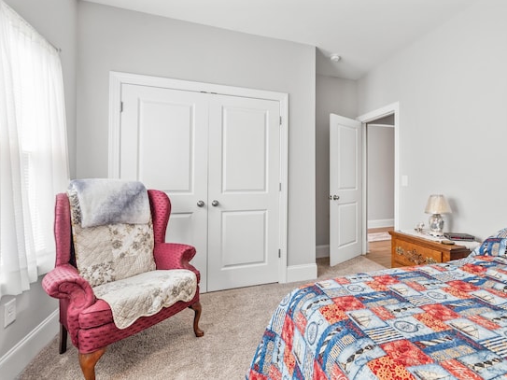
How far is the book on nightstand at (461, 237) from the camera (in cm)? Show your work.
Edge pixels: (443, 235), (475, 238)
Physical size ≈ 26.7 cm
Size in pixels = √((475 − 443)² + (238 − 235)²) = 32 px
Focal length ≈ 280 px
Depth = focal length × physical size / size in pixels = 280 × 26.7 / 32 = 233.6 cm
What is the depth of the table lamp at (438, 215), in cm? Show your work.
Edge pixels: (443, 194), (431, 234)
Physical size ≈ 36.8 cm
Size in pixels = √((443 − 431)² + (234 − 194)²) = 42 px
Depth = focal length × physical size / size in pixels = 280 × 36.8 / 42 = 245.3 cm
